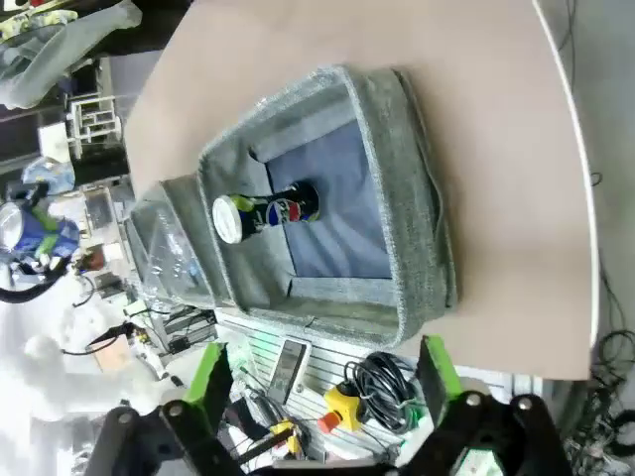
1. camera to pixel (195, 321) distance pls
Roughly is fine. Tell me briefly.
The distance from the camera to pixel (195, 321) is 2522 millimetres.
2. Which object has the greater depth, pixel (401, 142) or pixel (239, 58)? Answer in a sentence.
Between pixel (401, 142) and pixel (239, 58), the one lying at greater depth is pixel (239, 58).
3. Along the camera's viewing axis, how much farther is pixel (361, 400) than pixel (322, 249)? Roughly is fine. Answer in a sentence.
How much farther pixel (361, 400) is than pixel (322, 249) from the camera: 230 millimetres.
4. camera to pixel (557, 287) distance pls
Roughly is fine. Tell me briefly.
Measured from the camera, pixel (557, 287) is 230 millimetres away.
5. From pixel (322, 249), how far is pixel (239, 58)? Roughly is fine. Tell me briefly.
The straight-line distance between pixel (322, 249) and pixel (239, 58) is 296 millimetres.
